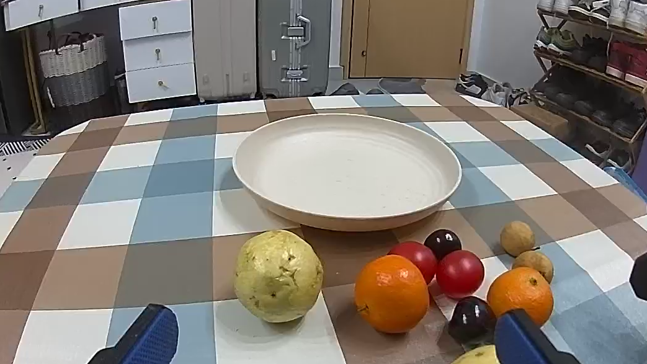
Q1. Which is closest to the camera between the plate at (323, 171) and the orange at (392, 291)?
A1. The orange, I think.

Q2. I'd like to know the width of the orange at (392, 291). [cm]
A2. My estimate is 4.0 centimeters.

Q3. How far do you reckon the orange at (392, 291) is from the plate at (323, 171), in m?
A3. Just about 0.185 meters.

